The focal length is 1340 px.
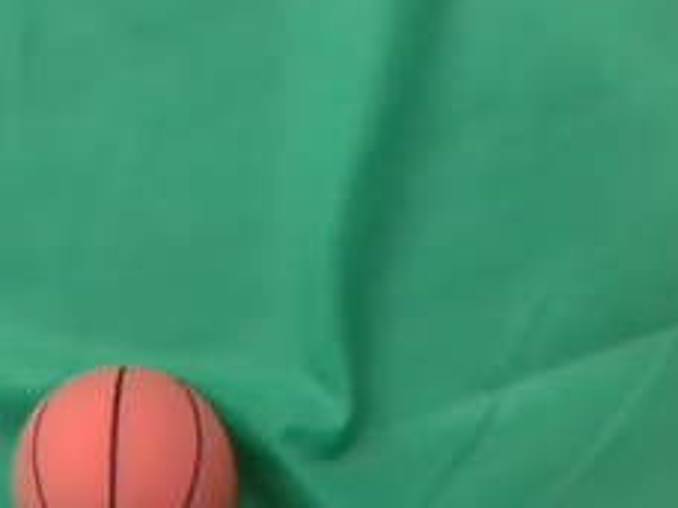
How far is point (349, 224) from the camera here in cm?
39.2

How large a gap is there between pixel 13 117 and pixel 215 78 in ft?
0.201

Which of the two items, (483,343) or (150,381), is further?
(483,343)

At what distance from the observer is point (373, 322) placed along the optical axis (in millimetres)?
395

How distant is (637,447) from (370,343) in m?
0.078

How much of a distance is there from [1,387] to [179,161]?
0.085 meters

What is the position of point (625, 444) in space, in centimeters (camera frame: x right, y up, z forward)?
(7.8, -5.2, 39.9)

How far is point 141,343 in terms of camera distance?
0.392 metres

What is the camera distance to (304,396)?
393mm

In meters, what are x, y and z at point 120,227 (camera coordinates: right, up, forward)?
(-0.063, 0.008, 0.390)

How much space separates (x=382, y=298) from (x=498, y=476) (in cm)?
5.9

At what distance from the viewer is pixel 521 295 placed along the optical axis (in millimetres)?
396

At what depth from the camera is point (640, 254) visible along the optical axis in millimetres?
397

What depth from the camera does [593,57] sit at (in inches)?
15.50

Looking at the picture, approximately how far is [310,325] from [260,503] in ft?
0.177

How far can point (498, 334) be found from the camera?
1.300 ft

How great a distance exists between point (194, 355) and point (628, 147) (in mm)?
135

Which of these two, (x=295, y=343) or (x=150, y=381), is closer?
(x=150, y=381)

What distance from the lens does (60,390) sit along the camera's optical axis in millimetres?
359

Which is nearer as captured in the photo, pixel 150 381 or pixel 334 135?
pixel 150 381

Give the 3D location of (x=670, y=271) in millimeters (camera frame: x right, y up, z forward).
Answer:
(90, -4, 397)
